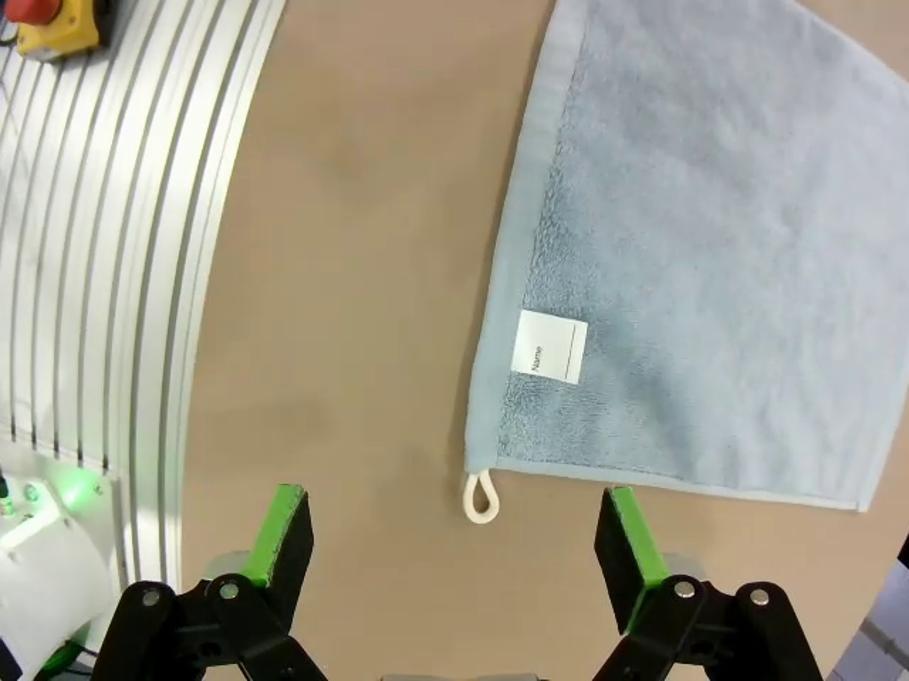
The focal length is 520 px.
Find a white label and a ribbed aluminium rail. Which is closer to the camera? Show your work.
White label: at (550, 348), depth ≈ 25.1 cm
Ribbed aluminium rail: at (115, 213), depth ≈ 33.9 cm
Depths: 25.1 < 33.9
Answer: white label
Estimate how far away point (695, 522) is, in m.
0.280
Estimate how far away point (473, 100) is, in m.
0.227
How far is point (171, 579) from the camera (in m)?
0.400
